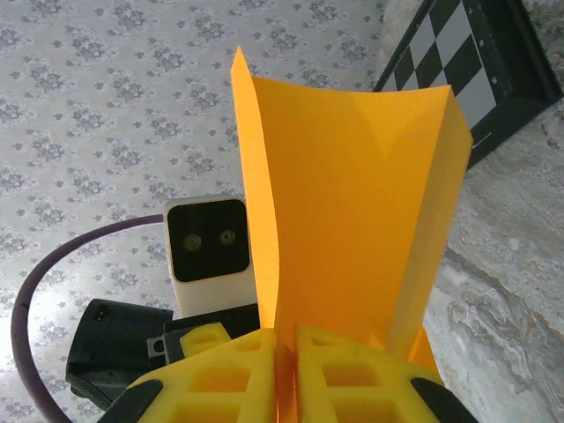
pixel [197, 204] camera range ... 175mm
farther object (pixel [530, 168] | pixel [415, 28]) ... pixel [415, 28]
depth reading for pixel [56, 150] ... 553mm
